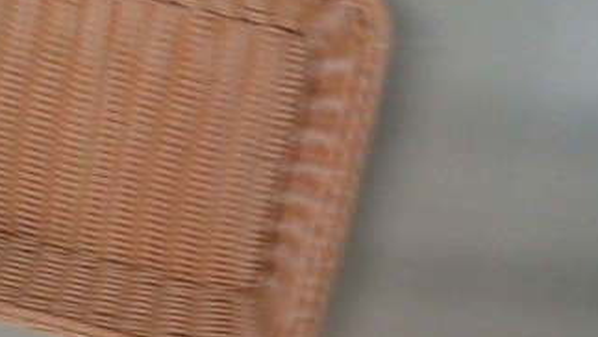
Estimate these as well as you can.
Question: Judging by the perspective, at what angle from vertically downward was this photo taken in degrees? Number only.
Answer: 9

